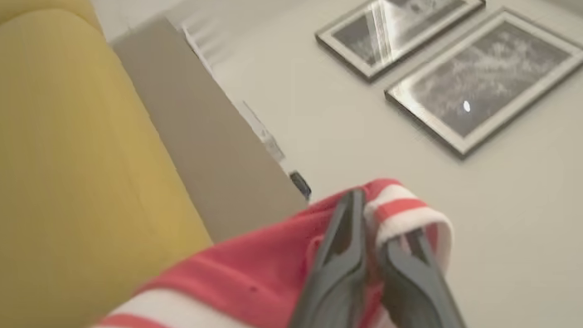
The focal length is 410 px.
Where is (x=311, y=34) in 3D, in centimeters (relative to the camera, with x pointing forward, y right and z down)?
(185.3, 9.3, -58.6)

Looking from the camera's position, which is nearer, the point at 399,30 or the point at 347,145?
the point at 347,145

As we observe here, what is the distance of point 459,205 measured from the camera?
1115 mm

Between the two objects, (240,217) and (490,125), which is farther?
(490,125)

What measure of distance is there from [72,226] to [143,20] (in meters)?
1.295

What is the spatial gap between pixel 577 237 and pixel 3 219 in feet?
4.073

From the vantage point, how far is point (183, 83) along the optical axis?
56.76 inches

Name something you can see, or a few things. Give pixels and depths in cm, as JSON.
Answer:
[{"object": "framed pictures", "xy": [399, 20], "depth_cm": 168.5}]

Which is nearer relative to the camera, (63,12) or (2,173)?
(2,173)

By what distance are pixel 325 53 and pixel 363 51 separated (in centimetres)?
18.0

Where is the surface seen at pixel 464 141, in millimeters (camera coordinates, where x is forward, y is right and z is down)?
(1214, 547, -72)

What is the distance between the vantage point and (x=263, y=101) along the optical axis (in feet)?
5.500

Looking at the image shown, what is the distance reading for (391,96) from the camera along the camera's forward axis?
142.7 cm

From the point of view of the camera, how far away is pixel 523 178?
3.559 ft

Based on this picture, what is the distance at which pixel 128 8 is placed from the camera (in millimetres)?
1904

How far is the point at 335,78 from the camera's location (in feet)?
5.320

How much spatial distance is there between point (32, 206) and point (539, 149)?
48.83 inches

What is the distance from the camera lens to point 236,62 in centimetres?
188.8
